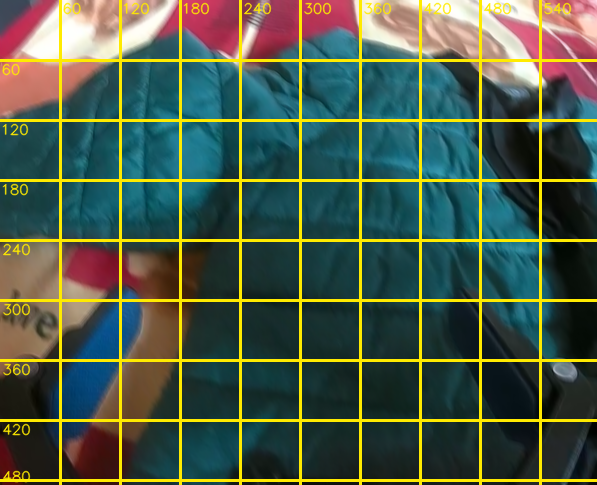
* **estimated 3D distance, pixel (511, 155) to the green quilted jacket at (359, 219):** 142 mm.
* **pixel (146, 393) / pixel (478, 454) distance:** 165 mm.
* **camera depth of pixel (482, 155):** 243 mm.
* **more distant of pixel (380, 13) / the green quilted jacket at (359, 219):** Pixel (380, 13).
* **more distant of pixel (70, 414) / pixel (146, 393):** Pixel (146, 393).
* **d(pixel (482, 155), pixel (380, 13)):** 317 mm.
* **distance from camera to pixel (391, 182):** 218 mm.
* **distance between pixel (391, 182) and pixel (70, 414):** 201 mm.
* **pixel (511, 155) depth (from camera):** 241 mm.
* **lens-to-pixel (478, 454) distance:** 133 mm.
